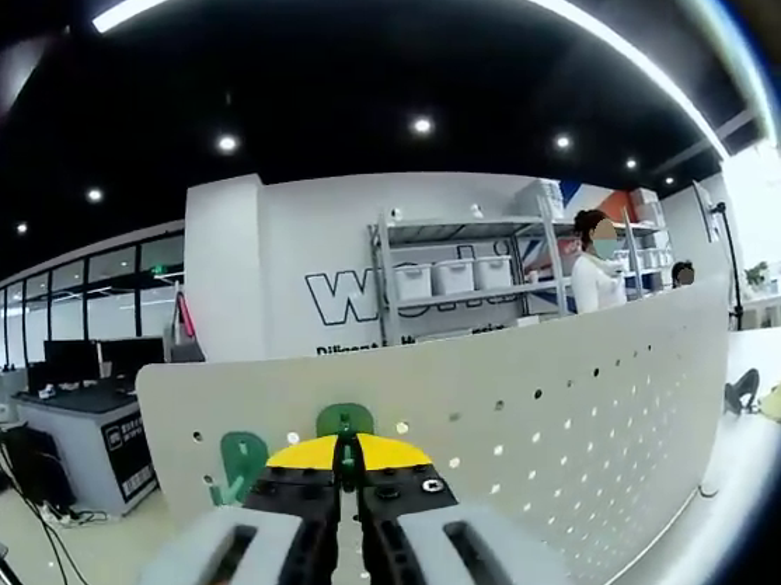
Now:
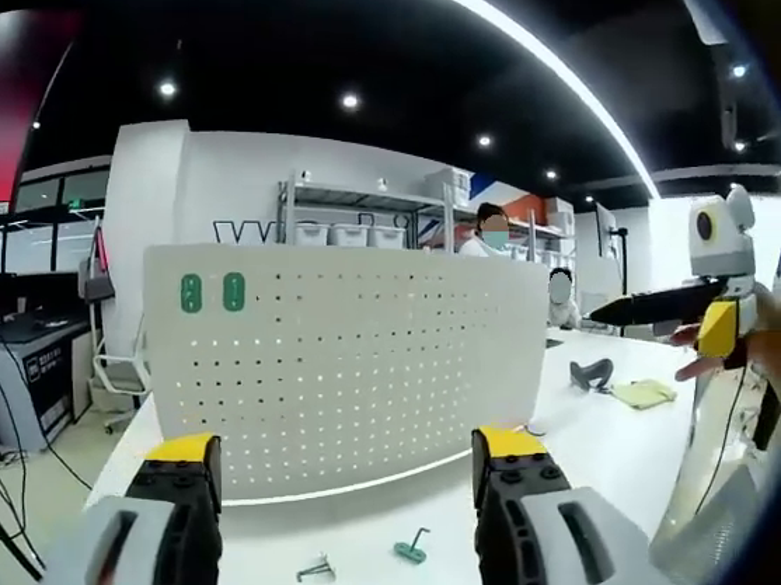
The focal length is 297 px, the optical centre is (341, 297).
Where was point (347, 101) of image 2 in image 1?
[419, 127]
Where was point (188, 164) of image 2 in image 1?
[267, 220]
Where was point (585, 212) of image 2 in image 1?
[671, 195]
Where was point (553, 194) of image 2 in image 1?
[636, 185]
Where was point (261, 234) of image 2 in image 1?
[358, 284]
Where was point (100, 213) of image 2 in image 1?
[180, 278]
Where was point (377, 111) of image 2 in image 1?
[449, 133]
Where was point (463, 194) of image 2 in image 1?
[557, 205]
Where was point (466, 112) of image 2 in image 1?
[537, 117]
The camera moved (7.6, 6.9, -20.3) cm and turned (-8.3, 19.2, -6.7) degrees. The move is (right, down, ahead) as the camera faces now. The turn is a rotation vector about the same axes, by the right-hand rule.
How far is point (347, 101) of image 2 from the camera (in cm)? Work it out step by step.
In image 1: (419, 127)
Lens distortion: too large to triangulate
Depth by eye ≈ 234.0 cm
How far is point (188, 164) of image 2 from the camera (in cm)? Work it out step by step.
In image 1: (267, 220)
Lens distortion: too large to triangulate
Depth by eye ≈ 238.0 cm
